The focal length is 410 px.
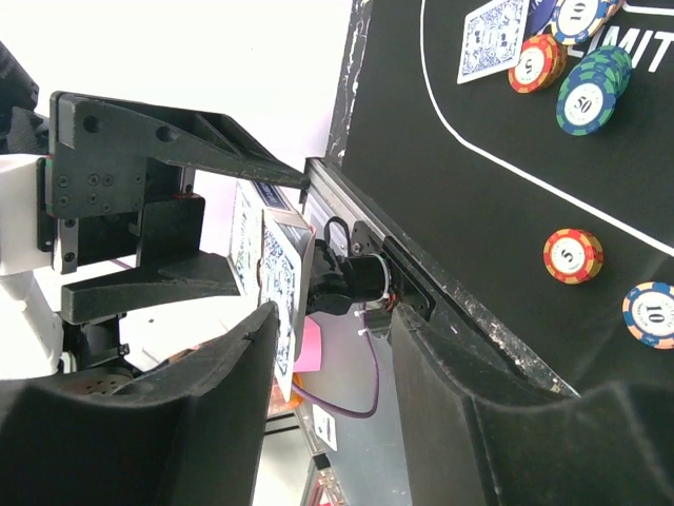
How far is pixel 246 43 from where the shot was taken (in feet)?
2.011

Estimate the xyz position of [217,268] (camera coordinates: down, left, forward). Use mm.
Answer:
(7, 75, 258)

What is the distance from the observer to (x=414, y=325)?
0.388ft

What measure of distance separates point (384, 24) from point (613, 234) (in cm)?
38.5

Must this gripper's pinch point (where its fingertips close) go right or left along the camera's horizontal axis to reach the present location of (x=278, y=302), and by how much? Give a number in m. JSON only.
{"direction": "left", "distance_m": 0.024}

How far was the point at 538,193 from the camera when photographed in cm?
34.0

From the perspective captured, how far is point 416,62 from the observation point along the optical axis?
1.537ft

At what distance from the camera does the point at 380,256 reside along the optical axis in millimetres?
548

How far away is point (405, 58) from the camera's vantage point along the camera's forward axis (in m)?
0.486

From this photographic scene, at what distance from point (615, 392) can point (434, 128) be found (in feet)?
1.476

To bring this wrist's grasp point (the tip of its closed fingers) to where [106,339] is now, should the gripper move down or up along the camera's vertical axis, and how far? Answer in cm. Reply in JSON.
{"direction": "down", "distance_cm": 7.2}

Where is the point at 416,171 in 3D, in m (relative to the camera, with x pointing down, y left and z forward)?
(-0.101, -0.093, 0.485)

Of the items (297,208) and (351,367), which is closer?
(351,367)

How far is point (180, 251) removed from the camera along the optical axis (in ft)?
0.836

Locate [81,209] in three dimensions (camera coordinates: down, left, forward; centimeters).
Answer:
(-2.4, 13.0, 20.7)

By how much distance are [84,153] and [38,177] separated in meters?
0.027

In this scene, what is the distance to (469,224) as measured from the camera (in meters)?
0.414

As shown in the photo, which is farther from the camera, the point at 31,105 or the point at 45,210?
the point at 31,105

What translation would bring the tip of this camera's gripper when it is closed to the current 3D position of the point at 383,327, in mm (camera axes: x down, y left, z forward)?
(78, -66, 427)

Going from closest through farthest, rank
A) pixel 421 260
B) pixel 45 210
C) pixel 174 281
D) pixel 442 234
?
1. pixel 45 210
2. pixel 174 281
3. pixel 442 234
4. pixel 421 260

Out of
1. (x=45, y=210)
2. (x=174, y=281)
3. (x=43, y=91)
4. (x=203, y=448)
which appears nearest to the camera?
(x=203, y=448)

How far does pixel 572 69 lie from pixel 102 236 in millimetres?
341

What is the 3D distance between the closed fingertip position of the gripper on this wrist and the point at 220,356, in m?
0.061

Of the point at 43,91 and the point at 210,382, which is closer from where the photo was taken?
the point at 210,382

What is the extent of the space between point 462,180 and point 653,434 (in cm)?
41.1

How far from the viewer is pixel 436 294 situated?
1.547 feet

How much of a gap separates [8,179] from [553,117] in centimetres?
35.8
